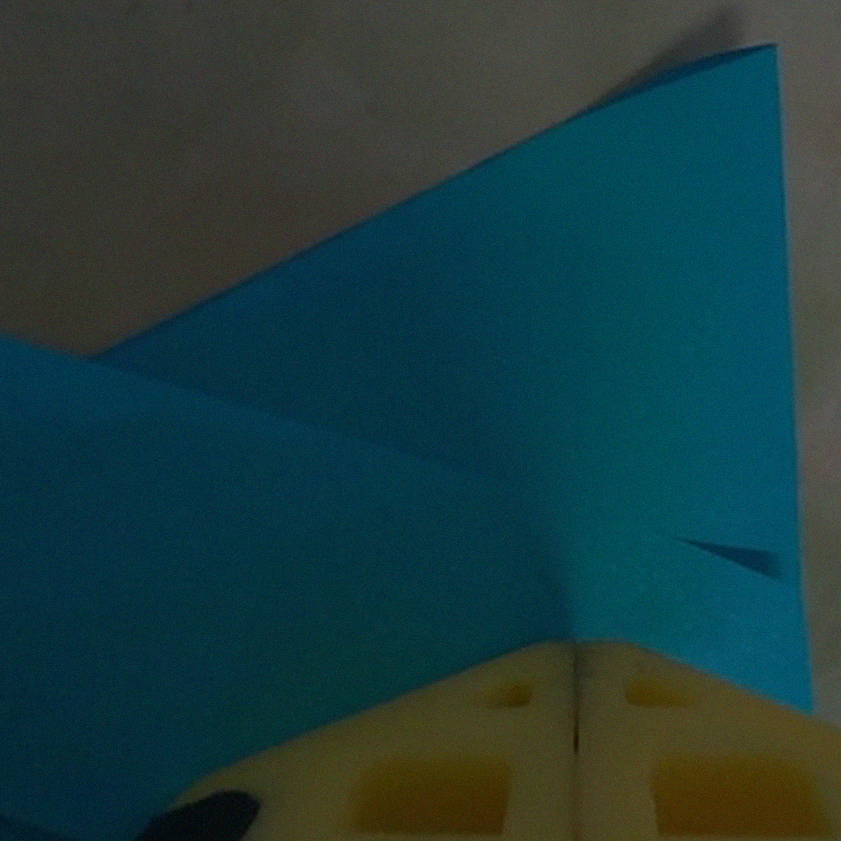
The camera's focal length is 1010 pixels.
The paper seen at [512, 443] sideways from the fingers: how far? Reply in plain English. The side-to-side move that centers the gripper on the paper seen at [512, 443] is 0.5cm left.
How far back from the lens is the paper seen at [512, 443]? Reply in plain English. The camera is separated from the paper seen at [512, 443] by 7.8cm.
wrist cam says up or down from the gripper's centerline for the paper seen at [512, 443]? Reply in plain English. In image space, the end effector points at the paper seen at [512, 443] after moving up.
